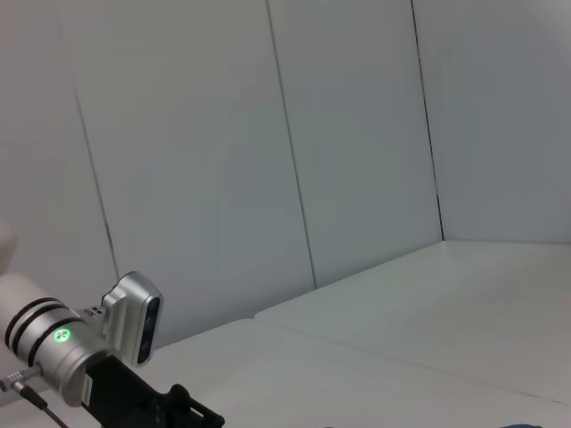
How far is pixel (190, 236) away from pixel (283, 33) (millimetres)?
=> 472 mm.
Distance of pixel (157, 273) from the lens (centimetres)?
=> 101.7 cm.
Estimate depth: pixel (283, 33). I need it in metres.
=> 1.157 m.
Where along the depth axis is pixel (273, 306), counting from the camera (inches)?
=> 42.2 in.
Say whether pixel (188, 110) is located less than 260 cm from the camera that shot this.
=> Yes.
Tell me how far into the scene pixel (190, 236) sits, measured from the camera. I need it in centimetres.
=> 104.9 cm.
